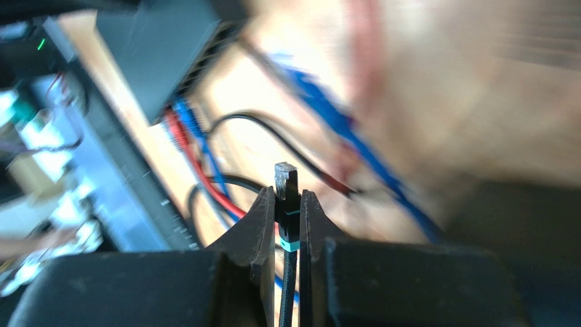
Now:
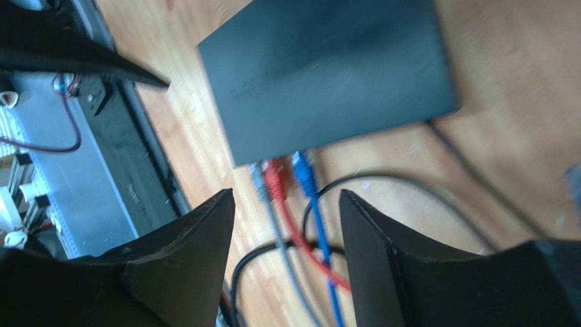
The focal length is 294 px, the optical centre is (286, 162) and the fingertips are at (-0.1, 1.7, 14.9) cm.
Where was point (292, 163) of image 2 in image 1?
[176, 110]
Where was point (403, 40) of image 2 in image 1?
out of view
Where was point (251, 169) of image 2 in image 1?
[161, 125]
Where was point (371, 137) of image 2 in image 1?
[220, 75]
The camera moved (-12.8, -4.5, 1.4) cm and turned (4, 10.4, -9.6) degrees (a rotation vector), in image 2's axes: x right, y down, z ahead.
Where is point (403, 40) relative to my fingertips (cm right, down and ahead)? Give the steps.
In image 1: out of view, so can't triangulate
Estimated depth ≈ 13.7 cm
Right of the camera = (x − centre x) × depth ÷ focal length = (403 − 286) × 13.7 ÷ 294 = 5.5 cm
Down from the camera = (y − centre y) × depth ÷ focal length = (40 − 162) × 13.7 ÷ 294 = -5.7 cm
Offset = (right, down, depth) − fingertips = (5.5, -5.7, 13.7) − (-0.1, 1.7, 14.9) = (5.6, -7.4, -1.2) cm
Would the fingertips close on that exact spot? no
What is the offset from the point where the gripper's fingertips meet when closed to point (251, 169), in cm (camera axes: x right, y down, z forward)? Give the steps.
In image 1: (161, 125)
Lens distortion: small
Without the rotation = (161, 125) rotated by (-4, -10.4, 9.6) degrees = (101, 116)
Parallax in x = 101 − 251 = -150 px
Pixels from centre = 101 − 286 = -185 px
Depth = (focal length × move right − pixels from centre × move ahead) ÷ parallax = (294 × (-12.8) − (-185) × 1.4) ÷ (-150) = (-3763.2 − (-259)) ÷ (-150) = -3504.2 ÷ (-150) = 23.4 cm
Right of the camera = (x − centre x) × depth ÷ focal length = (251 − 286) × 23.4 ÷ 294 = -2.8 cm
Down from the camera = (y − centre y) × depth ÷ focal length = (169 − 162) × 23.4 ÷ 294 = 0.6 cm
Offset = (right, down, depth) − fingertips = (-2.8, 0.6, 23.4) − (-0.1, 1.7, 14.9) = (-2.7, -1.1, 8.5) cm
Would the fingertips close on that exact spot? no
